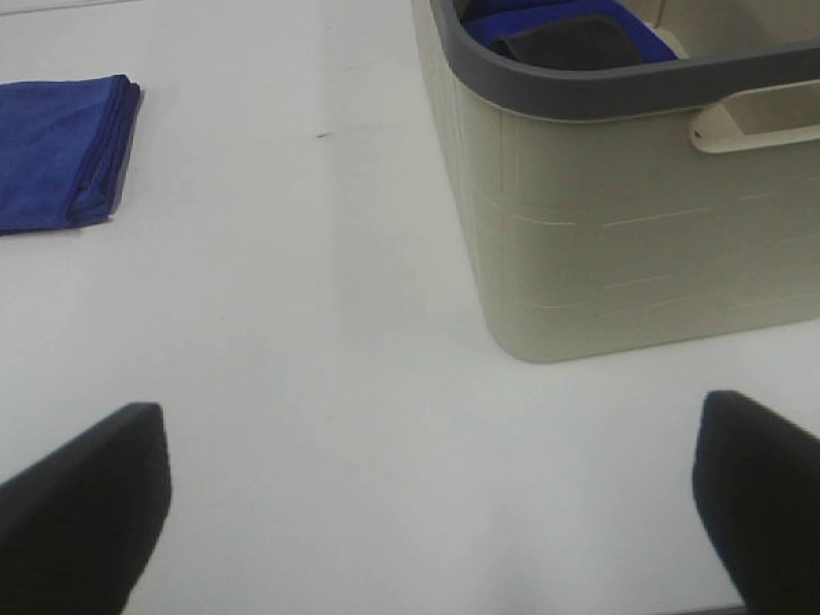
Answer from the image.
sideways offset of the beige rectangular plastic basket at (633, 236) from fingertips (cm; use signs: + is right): 9.7
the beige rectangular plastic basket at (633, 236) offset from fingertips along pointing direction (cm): 19.3
